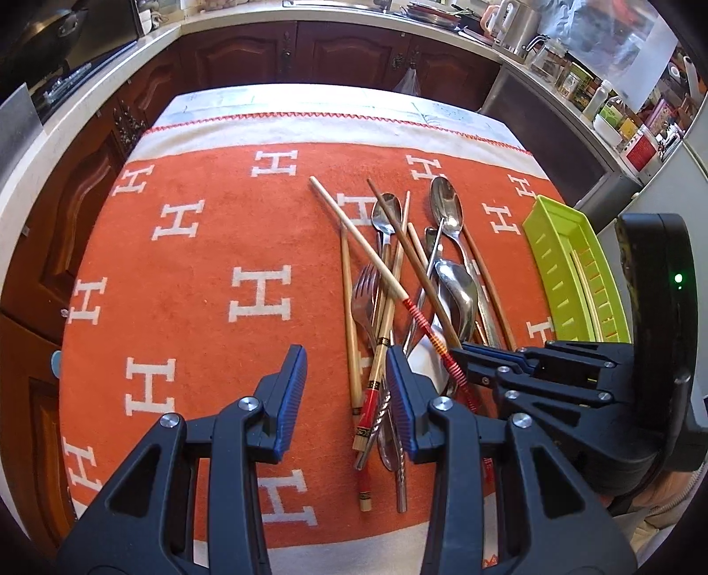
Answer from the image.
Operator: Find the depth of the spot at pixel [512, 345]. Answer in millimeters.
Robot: ~202 mm
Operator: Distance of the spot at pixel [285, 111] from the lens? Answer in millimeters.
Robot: ~321 mm
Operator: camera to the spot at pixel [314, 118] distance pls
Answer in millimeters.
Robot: ~315 mm
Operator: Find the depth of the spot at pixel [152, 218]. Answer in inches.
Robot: ~8.2 in
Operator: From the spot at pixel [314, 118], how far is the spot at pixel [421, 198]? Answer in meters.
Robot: ~0.181 m
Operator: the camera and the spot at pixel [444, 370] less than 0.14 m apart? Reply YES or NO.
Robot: NO
